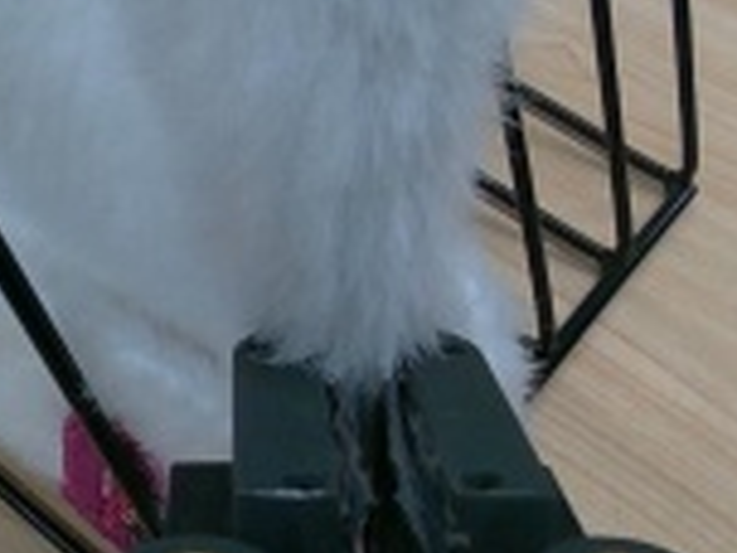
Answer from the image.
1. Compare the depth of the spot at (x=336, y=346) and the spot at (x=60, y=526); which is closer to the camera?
the spot at (x=336, y=346)
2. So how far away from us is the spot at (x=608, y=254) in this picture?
24.4 centimeters
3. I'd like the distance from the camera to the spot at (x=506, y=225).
24.7 centimeters
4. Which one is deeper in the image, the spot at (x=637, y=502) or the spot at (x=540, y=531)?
the spot at (x=637, y=502)
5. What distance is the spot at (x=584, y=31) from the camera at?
28.9 centimeters
